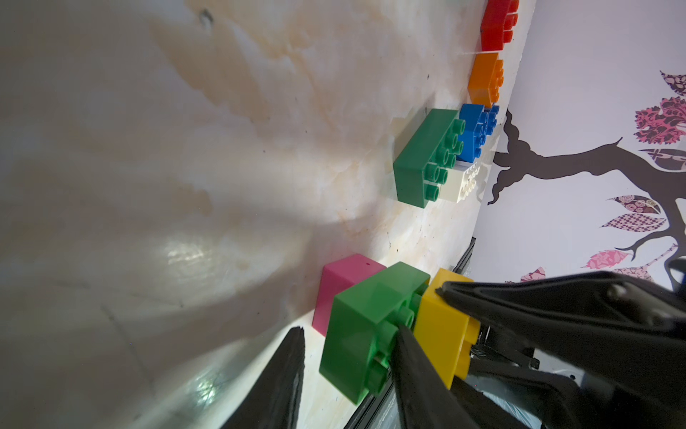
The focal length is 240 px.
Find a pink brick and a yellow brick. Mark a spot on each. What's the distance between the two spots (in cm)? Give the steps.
Pink brick: at (342, 282), depth ≈ 10.5 cm
Yellow brick: at (441, 334), depth ≈ 9.7 cm
Gap in the image plane ≈ 4.4 cm
Depth gap = 10.5 - 9.7 = 0.8 cm
Total distance = √(gap in the image plane² + depth gap²) = √(4.4² + 0.8²) = 4.5 cm
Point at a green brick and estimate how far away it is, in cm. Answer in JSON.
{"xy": [355, 334], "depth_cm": 8.3}
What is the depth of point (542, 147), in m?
0.583
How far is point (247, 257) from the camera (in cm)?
7.5
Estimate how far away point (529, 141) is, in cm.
59.6
